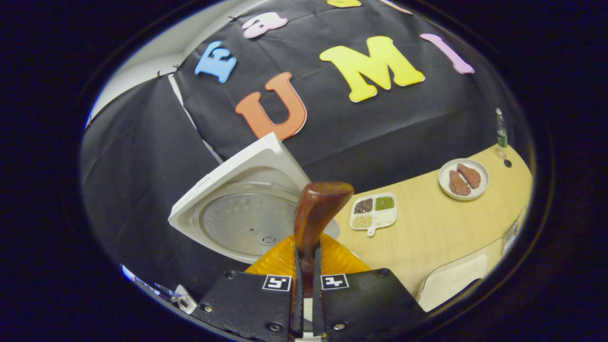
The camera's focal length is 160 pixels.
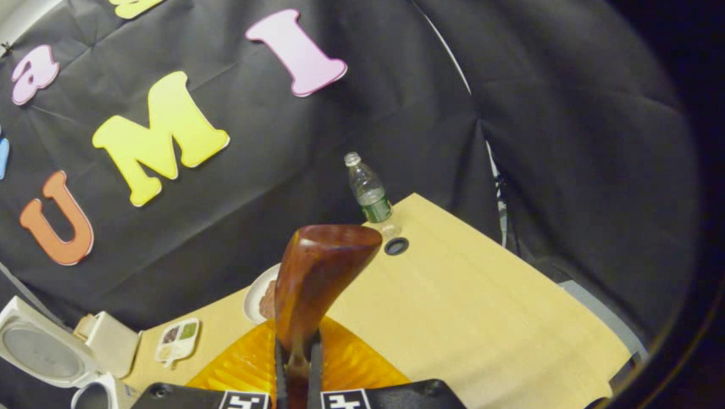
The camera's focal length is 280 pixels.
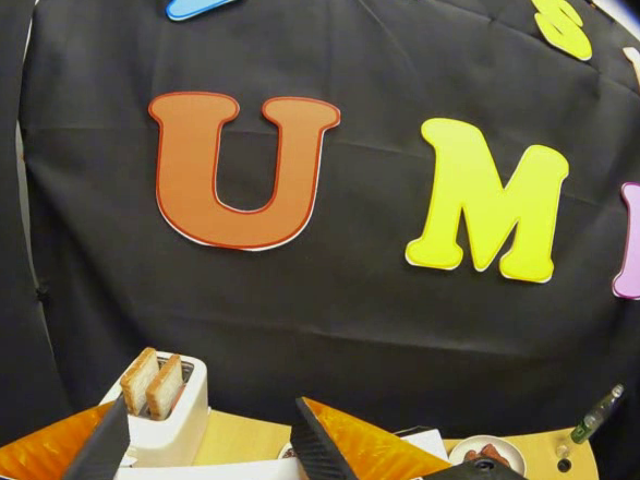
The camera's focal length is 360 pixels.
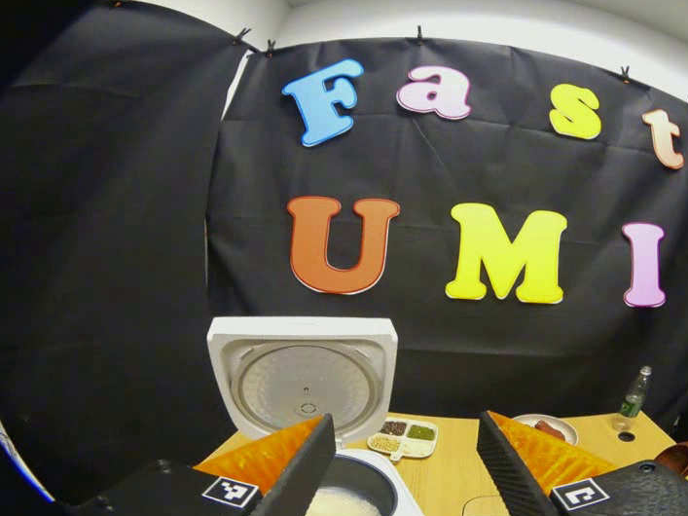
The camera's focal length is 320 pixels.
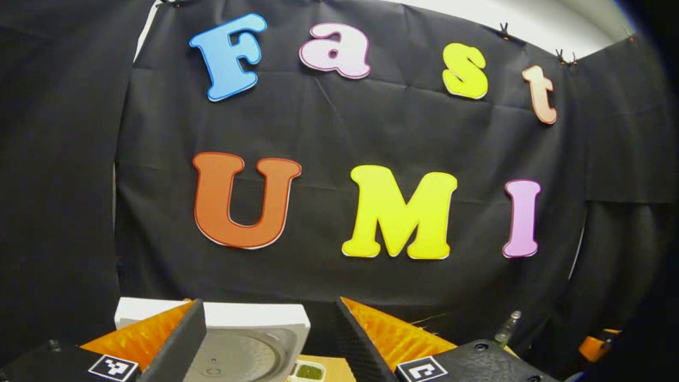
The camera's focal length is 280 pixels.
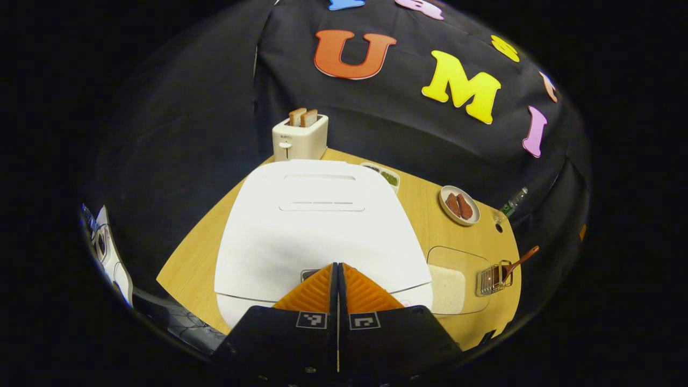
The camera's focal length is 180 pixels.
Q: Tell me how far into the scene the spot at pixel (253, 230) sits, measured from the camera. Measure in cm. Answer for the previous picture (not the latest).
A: Estimated at 70.4 cm.
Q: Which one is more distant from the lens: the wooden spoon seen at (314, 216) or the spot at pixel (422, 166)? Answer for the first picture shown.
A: The spot at pixel (422, 166) is further away.
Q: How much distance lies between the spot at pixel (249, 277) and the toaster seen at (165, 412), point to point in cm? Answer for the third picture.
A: The distance is about 28.3 cm.
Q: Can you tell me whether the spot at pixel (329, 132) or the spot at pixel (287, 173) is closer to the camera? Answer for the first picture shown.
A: The spot at pixel (287, 173), I think.
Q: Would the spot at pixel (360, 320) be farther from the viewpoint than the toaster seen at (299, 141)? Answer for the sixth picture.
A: no
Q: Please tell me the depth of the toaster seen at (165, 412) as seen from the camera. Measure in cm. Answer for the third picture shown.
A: Somewhere near 34.8 cm.
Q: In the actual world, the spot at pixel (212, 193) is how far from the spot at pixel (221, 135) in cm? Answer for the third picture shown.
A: Somewhere around 10.8 cm.
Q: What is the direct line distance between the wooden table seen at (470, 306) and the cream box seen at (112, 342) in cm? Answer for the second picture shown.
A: Around 89.3 cm, point to point.
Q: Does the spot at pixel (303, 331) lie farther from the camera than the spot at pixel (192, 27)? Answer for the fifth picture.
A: no
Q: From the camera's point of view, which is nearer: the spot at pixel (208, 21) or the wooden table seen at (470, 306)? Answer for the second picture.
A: The closer one is the wooden table seen at (470, 306).
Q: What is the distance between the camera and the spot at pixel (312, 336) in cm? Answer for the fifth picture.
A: Maybe 70.9 cm.
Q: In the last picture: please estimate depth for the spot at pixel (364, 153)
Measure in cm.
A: About 69.2 cm from the camera.
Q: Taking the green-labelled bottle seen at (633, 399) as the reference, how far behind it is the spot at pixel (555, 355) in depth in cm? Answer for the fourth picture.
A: I'd say 25.9 cm.
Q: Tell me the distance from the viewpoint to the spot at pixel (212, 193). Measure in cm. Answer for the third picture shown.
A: The spot at pixel (212, 193) sits about 53.1 cm away.
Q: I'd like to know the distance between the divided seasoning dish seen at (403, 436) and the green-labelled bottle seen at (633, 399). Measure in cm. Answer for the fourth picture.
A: Looks like 56.4 cm.
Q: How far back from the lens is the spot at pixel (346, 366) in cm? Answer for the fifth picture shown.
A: Somewhere near 59.6 cm.
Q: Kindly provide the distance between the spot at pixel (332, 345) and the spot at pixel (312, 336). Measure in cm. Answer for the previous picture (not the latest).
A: 7.4 cm
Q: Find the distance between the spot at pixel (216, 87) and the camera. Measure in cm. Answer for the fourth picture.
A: Somewhere near 77.7 cm.
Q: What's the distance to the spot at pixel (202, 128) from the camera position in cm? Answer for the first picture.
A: Roughly 61.7 cm from the viewpoint.
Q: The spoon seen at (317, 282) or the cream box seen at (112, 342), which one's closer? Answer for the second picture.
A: Closer: the spoon
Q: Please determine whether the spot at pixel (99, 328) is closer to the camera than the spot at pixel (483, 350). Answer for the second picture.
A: no
